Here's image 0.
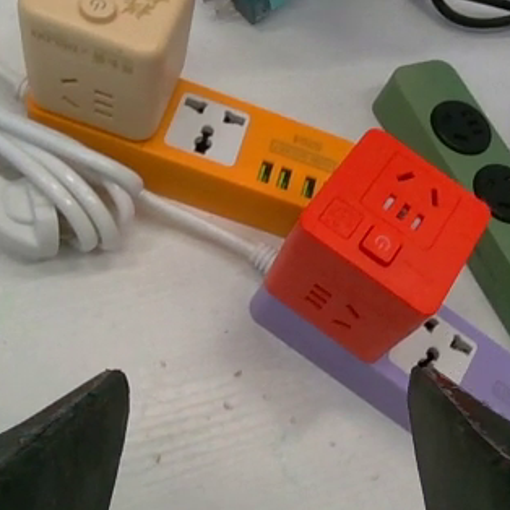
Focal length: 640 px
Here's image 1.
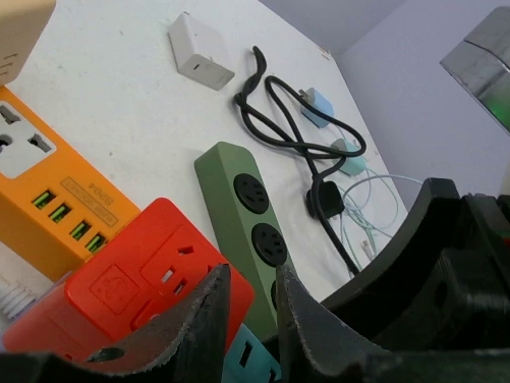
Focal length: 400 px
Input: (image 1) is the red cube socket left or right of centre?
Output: left
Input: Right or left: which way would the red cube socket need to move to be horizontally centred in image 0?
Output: left
